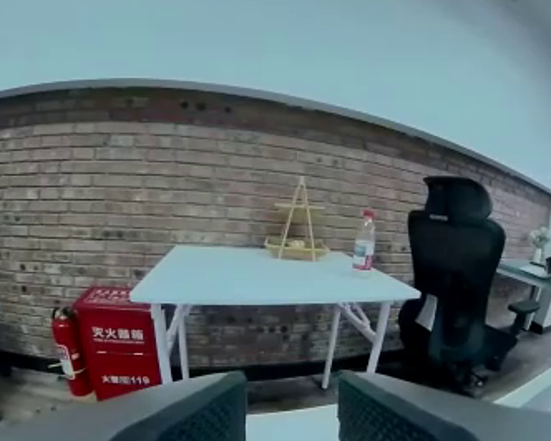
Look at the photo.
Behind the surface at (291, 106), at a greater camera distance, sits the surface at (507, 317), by 53.8 centimetres.
